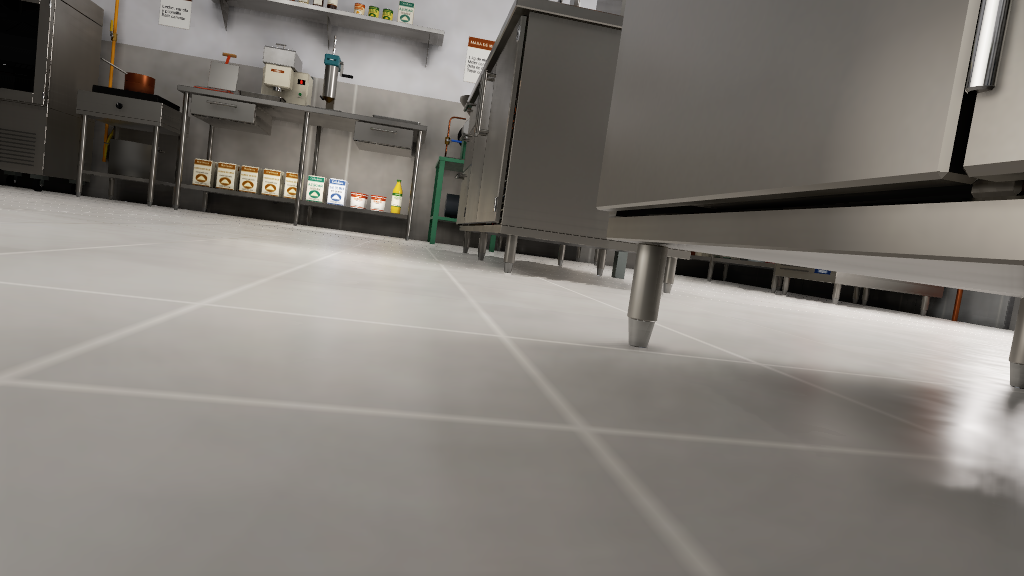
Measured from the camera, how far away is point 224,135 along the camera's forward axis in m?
5.145

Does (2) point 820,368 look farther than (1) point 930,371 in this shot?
No

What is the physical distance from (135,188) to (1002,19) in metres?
5.910

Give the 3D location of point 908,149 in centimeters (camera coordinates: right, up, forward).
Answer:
(19.1, 6.7, 29.2)

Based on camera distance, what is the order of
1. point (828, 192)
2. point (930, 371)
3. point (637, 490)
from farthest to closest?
point (930, 371)
point (828, 192)
point (637, 490)

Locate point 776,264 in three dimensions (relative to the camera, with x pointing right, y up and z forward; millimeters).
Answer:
(1774, 158, 4077)

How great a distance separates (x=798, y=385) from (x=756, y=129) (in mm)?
337

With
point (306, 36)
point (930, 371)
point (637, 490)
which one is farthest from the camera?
point (306, 36)

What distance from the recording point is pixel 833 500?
0.317 meters

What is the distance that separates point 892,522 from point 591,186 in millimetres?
1839

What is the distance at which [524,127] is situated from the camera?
201.7 centimetres

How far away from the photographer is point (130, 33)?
16.254 feet

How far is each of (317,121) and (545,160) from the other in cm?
351.1

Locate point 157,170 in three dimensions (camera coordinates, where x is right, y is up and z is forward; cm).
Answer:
(-296.6, 98.3, 508.5)

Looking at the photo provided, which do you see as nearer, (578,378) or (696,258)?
(578,378)

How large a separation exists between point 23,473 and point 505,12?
19.008ft

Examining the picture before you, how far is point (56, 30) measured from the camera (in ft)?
14.060

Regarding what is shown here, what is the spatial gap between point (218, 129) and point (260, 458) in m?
5.588

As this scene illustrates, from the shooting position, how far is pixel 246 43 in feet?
16.754

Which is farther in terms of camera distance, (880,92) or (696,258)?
(696,258)

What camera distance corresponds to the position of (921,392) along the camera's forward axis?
714 mm

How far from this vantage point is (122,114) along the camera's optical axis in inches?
172.98

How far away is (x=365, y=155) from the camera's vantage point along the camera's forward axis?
535.3 centimetres
